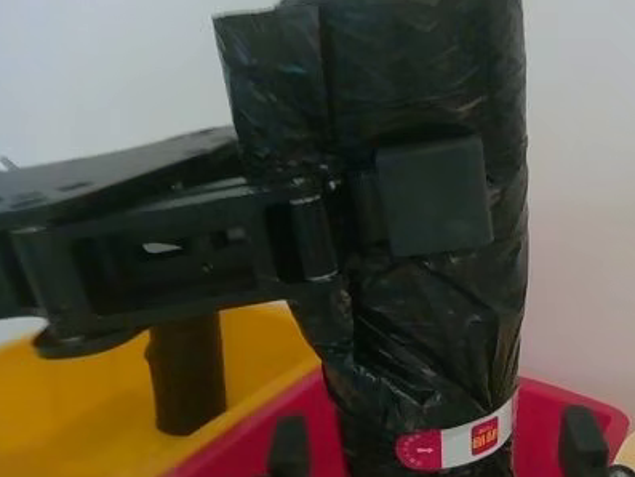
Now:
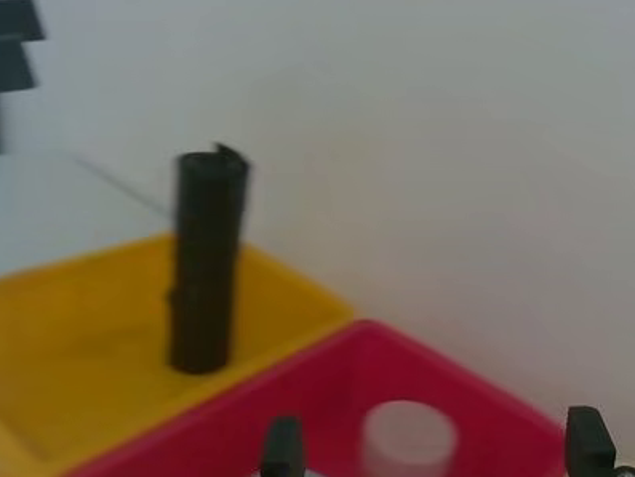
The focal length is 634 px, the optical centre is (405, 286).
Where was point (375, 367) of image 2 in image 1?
hidden
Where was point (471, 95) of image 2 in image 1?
hidden
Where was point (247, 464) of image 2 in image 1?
out of view
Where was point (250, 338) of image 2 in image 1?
[242, 390]
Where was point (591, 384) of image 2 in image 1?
[611, 360]
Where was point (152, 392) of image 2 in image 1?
[147, 462]
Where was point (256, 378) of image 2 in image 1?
[261, 412]
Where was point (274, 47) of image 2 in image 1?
[217, 91]
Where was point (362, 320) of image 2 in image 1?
hidden
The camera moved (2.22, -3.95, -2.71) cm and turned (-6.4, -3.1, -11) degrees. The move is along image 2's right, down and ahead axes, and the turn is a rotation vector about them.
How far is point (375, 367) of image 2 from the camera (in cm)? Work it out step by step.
Same point in image 1: hidden, so can't triangulate
Depth by eye ≈ 45.8 cm
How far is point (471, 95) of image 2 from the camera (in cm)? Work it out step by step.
Same point in image 1: hidden, so can't triangulate
Depth by eye ≈ 43.9 cm
